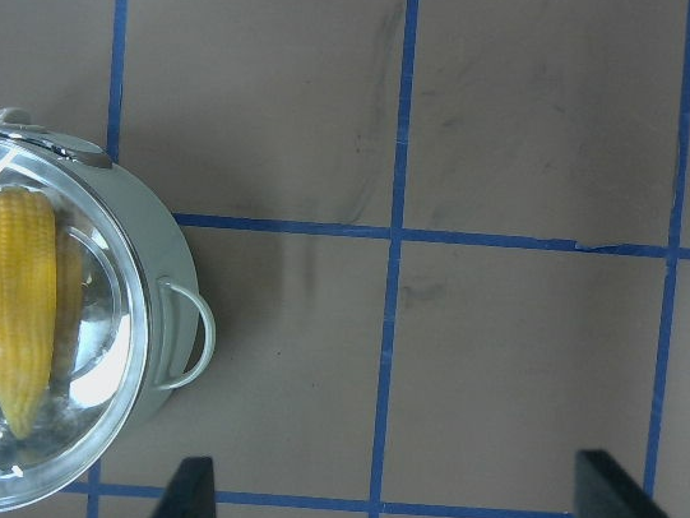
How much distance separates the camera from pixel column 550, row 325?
50 cm
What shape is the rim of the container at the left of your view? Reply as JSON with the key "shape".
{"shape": "round"}
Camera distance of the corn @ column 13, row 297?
40 cm
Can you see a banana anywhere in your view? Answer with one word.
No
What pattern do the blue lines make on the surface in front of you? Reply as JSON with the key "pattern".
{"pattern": "grid"}
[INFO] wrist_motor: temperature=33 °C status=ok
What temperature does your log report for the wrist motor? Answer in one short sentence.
The wrist motor temperature is 33 °C.
